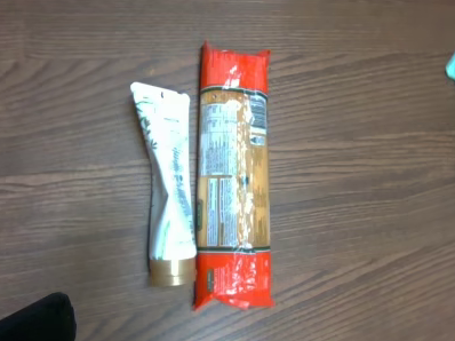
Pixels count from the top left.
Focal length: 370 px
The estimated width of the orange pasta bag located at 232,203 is 79 millimetres.
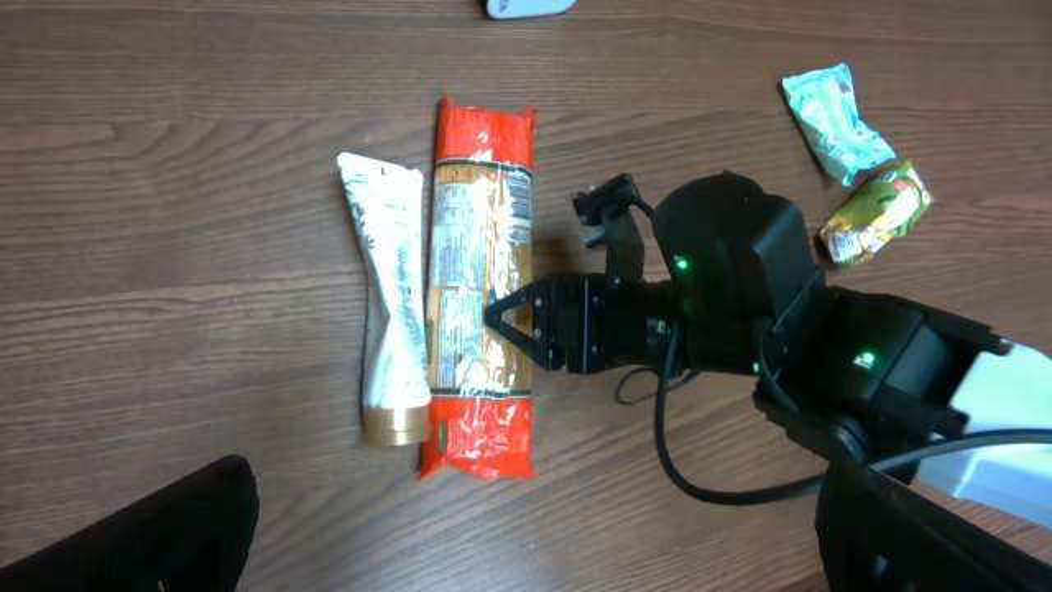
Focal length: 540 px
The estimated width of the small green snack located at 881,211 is 61 millimetres.
